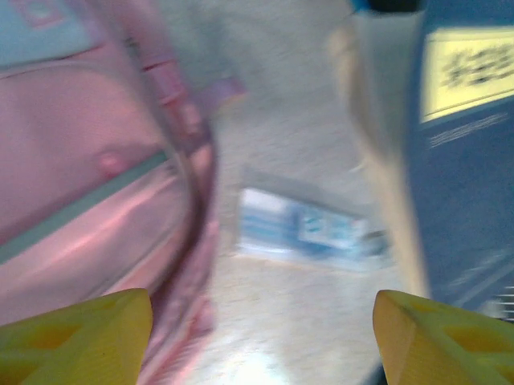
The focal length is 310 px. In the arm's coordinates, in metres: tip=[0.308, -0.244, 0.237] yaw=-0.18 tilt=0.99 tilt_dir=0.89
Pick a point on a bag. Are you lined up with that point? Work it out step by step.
Bag: at (108, 151)
Going straight down, the gripper lands at: (107, 304)
Offset right in the picture ~ -0.032 m
Offset up in the picture ~ 0.101 m
Picture right, in the arm's axes = (cos(yaw), sin(yaw)) = (cos(-0.18), sin(-0.18)) = (0.984, -0.179)
Picture up, in the arm's axes = (-sin(yaw), cos(yaw)) = (0.179, 0.984)
Move = offset right * picture right + offset up * picture up = -0.032 * (0.984, -0.179) + 0.101 * (0.179, 0.984) = (-0.013, 0.105) m
Target = tip + move = (0.308, -0.244) + (-0.013, 0.105) = (0.295, -0.139) m
Distance to move = sqrt((-0.013)**2 + 0.105**2) = 0.106 m
Lined up (within 0.02 m)? 0.106 >= 0.02, so no
